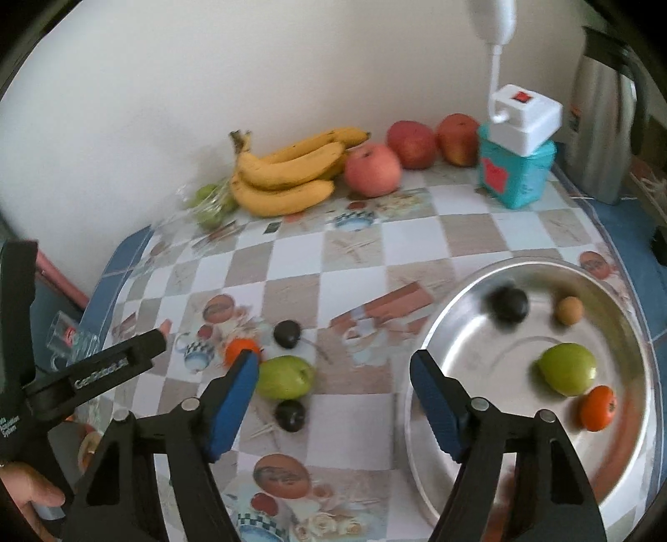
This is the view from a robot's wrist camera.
**need distance the teal box near (x=517, y=175) to the steel tray near (x=480, y=375)
A. 115 mm
B. 207 mm**
B.

**Estimate the camera's range to the point at (x=372, y=272).
A. 249 mm
B. 31 mm
C. 124 mm
D. 62 mm**
A.

**What's the camera's distance to the dark plum near (x=509, y=304)?
A. 170 mm
B. 258 mm**
A.

**Give the 3D distance separating the point at (x=372, y=272) and the dark plum near (x=509, y=304).
A. 371 mm
B. 222 mm
C. 133 mm
D. 621 mm**
C.

